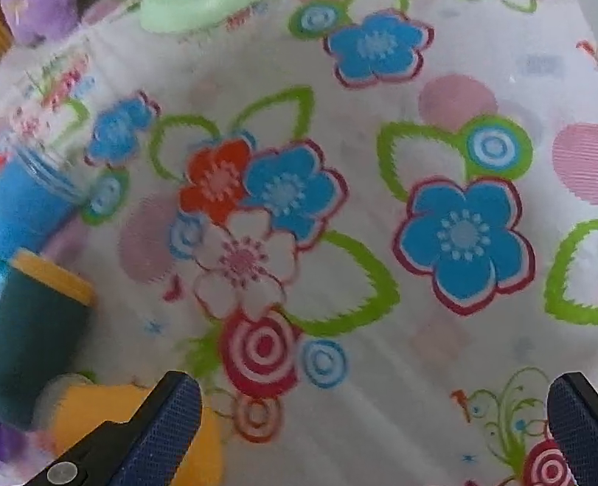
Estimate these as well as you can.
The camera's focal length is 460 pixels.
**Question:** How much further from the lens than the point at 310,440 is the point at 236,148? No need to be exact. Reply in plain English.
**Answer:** The extra depth of the point at 236,148 over the point at 310,440 is 9 centimeters.

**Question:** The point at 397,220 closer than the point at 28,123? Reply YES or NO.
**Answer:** YES

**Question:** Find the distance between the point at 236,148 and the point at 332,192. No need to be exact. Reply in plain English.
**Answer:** Taking depth into account, the point at 236,148 and the point at 332,192 are 8 centimeters apart.

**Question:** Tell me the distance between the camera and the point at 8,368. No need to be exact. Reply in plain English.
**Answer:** The camera sees the point at 8,368 at a depth of 23 centimeters.

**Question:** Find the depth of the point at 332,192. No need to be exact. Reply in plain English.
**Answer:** The distance between the lens and the point at 332,192 is 28 centimeters.

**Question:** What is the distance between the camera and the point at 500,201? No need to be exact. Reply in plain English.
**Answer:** Looking through the camera, the point at 500,201 is about 25 centimeters away.

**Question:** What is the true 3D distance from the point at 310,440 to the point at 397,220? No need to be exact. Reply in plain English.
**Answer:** As the crow flies, the point at 310,440 to the point at 397,220 is 13 centimeters.

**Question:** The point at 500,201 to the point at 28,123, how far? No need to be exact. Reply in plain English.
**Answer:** As the crow flies, the point at 500,201 to the point at 28,123 is 46 centimeters.

